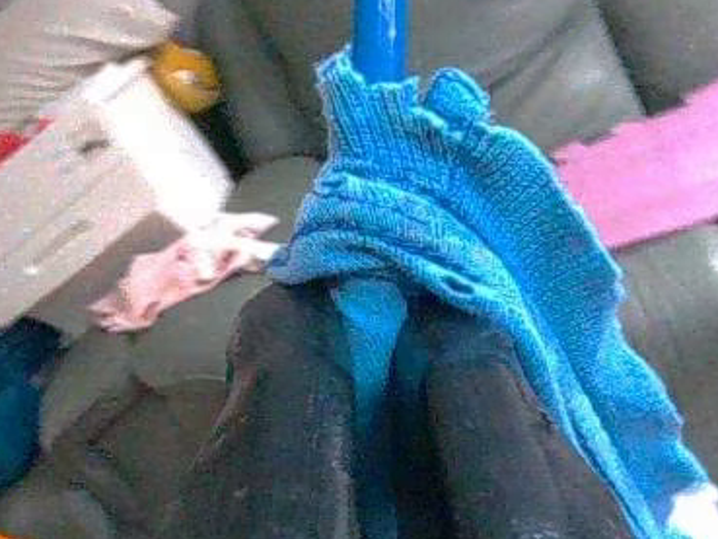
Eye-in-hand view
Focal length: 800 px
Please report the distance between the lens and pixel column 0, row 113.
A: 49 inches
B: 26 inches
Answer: A
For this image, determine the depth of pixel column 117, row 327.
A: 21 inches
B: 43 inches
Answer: B
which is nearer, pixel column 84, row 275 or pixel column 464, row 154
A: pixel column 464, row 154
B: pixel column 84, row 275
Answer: A
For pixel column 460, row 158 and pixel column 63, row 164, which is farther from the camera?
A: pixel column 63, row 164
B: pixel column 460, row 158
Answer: A
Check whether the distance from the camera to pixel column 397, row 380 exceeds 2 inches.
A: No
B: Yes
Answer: B
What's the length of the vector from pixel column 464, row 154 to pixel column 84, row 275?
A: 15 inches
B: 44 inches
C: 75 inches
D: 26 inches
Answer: B
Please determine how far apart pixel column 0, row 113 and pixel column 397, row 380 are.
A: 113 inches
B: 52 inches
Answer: B
